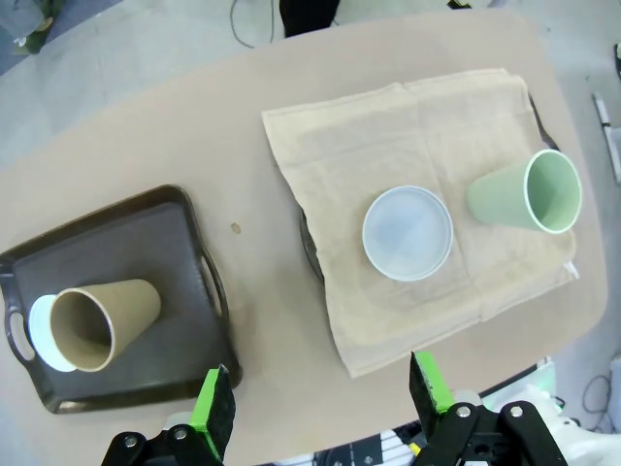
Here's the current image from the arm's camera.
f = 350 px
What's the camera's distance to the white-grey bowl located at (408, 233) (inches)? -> 17.3
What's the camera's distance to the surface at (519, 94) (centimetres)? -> 45.9
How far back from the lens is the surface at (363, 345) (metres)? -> 0.470
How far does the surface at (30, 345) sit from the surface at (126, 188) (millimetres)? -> 305
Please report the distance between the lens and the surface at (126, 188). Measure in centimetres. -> 43.7
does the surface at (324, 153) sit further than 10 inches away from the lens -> Yes.
